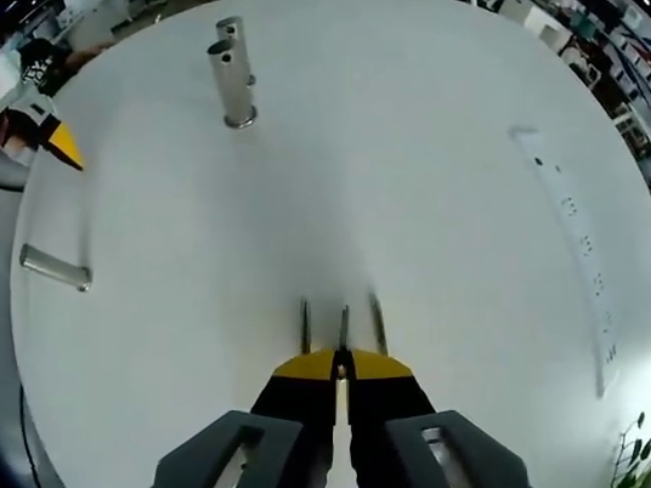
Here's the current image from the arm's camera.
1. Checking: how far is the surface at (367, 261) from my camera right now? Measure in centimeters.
14.2 centimeters.
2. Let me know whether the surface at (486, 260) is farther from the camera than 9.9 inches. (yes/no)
No.
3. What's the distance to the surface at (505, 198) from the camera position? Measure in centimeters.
16.1 centimeters.
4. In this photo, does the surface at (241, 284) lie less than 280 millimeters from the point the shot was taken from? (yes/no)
Yes.
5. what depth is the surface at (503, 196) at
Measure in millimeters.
162 millimeters.
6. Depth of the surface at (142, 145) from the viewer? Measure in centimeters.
16.3 centimeters.
